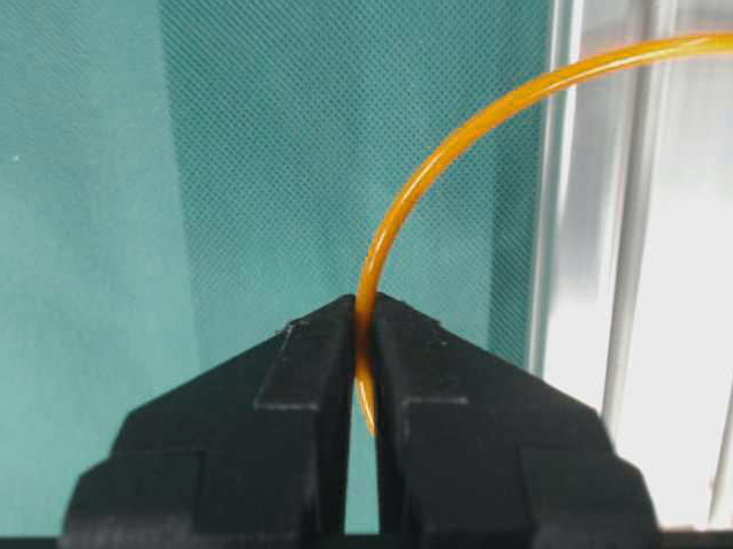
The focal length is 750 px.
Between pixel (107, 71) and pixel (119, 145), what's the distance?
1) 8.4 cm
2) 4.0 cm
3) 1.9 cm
3)
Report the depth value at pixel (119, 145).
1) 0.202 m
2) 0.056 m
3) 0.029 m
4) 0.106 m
1)
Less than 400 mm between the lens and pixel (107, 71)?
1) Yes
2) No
1)
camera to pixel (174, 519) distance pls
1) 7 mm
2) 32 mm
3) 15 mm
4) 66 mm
4)
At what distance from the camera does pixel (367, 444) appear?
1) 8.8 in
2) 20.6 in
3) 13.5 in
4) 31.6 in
1)
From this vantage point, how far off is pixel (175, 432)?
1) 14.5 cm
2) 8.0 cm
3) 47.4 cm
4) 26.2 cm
2)
